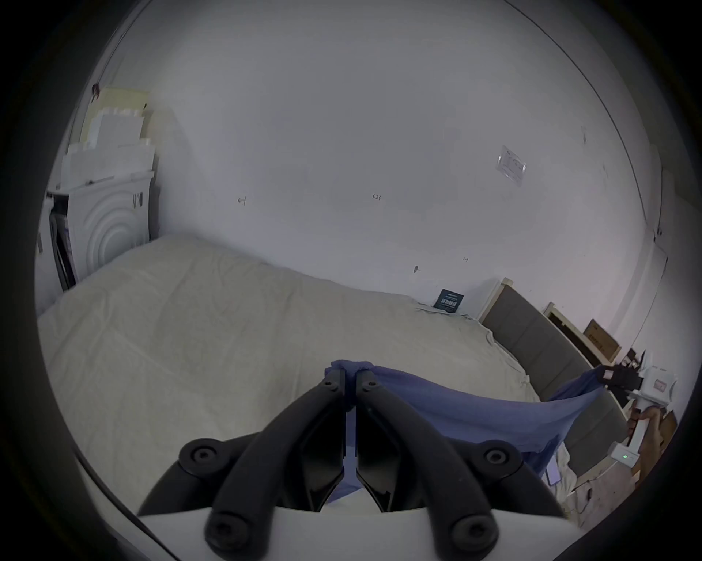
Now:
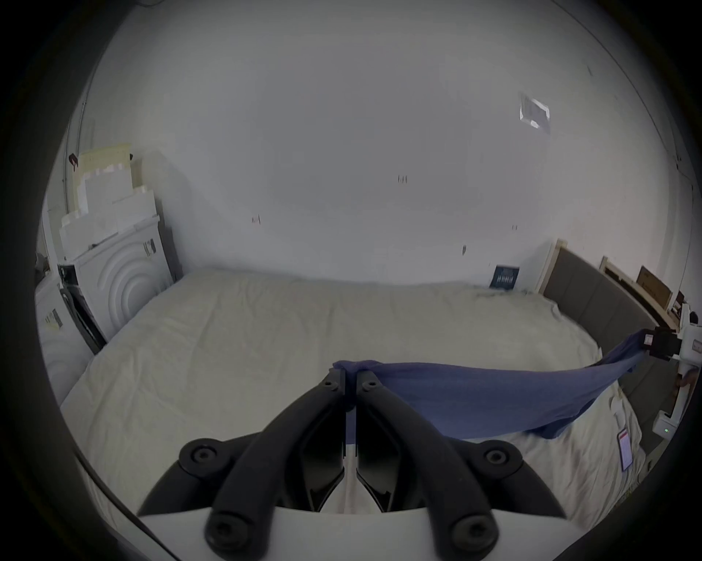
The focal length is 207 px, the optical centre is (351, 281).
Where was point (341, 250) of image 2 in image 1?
[309, 246]
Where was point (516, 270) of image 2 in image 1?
[460, 296]
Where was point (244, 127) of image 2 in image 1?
[256, 115]
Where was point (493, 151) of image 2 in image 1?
[462, 192]
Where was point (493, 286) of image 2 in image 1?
[436, 306]
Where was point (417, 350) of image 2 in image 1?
[357, 339]
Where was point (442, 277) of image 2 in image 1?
[392, 288]
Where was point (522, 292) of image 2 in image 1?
[463, 316]
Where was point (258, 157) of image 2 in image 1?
[260, 146]
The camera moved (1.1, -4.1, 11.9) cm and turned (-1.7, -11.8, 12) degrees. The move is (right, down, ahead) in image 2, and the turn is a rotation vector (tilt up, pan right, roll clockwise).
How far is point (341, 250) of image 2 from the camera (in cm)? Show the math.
Match in image 1: (309, 246)
Lens distortion: small
Corrected for the turn = (309, 246) rotated by (1.7, 11.8, -12) degrees = (345, 246)
Shift in x = 345 - 341 = 4 px, too small to triangulate
Estimated depth ≈ 91.8 cm
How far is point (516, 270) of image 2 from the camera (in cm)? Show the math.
Match in image 1: (460, 296)
Lens distortion: too large to triangulate
Estimated depth ≈ 90.0 cm
